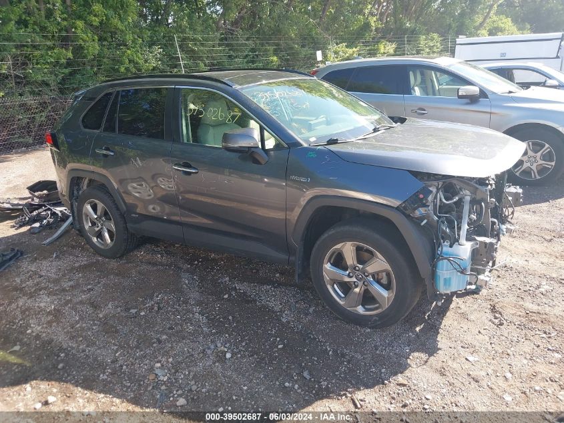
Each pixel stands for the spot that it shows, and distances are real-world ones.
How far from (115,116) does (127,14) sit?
855 cm

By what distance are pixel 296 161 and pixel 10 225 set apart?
4502 millimetres

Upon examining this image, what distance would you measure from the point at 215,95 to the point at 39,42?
8.40 meters

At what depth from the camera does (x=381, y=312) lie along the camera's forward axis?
3225 mm

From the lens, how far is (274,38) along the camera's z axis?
16328 mm

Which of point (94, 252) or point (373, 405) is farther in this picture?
point (94, 252)

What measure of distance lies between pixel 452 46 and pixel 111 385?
28.7 m

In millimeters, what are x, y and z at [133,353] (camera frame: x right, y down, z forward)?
(-1074, 1025, 3244)

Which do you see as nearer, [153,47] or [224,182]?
[224,182]

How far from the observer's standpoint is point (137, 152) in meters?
4.18

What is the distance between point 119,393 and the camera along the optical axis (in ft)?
9.40

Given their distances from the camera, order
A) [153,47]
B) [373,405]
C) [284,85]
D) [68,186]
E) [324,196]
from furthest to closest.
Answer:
[153,47]
[68,186]
[284,85]
[324,196]
[373,405]

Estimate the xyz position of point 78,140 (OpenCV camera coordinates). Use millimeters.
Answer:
(-2123, -738, 4668)

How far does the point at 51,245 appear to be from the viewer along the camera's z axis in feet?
17.1

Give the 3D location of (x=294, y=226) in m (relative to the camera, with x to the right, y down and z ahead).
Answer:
(0.09, 0.12, 3.43)

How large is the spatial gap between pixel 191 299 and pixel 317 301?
1.10m

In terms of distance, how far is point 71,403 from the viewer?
9.22 ft

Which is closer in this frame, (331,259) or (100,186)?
(331,259)

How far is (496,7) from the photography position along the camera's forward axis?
36406mm

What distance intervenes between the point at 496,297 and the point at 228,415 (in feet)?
7.77

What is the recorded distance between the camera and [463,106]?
660 cm

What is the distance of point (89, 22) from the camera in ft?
35.7

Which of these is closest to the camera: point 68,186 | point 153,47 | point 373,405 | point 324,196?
point 373,405
